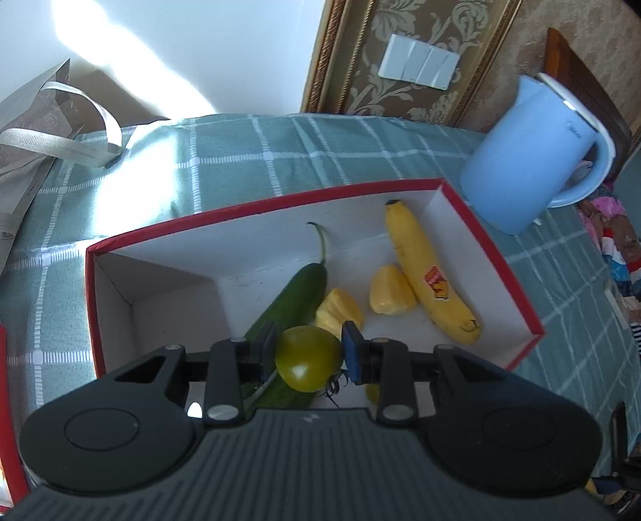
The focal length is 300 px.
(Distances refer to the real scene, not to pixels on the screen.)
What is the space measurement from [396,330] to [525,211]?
0.943ft

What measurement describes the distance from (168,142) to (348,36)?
0.32m

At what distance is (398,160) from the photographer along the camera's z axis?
41.5 cm

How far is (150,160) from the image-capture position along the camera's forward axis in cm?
31.7

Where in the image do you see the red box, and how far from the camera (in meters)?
(490, 251), 0.232 meters

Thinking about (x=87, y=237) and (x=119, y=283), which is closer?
(x=119, y=283)

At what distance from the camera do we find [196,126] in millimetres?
365

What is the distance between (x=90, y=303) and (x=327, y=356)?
13.8 centimetres

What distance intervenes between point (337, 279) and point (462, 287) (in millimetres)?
129

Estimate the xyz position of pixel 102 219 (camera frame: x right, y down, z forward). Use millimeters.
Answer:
(-221, -37, 260)

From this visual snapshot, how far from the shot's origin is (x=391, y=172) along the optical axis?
1.304 ft

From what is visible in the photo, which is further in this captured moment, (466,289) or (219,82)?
(219,82)

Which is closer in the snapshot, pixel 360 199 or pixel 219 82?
pixel 360 199

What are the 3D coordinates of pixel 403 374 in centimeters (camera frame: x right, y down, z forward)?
(2.7, 3.5, 7.8)

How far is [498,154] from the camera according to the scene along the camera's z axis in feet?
1.12

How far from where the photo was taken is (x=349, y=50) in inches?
15.91

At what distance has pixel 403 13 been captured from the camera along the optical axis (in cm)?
35.9

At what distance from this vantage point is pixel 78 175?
11.14 inches
